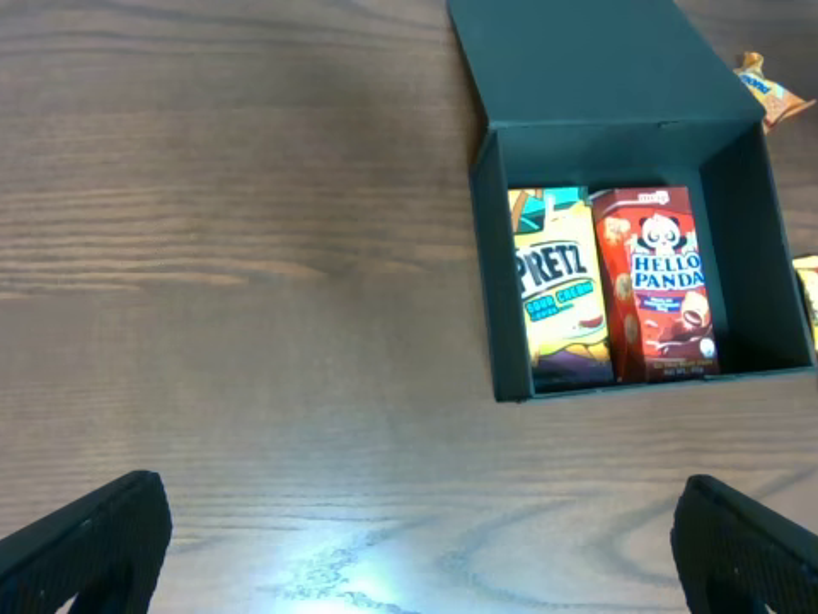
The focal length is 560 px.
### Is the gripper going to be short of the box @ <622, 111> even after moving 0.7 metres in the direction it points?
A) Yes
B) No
B) No

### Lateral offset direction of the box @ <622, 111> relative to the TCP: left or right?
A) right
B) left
A) right

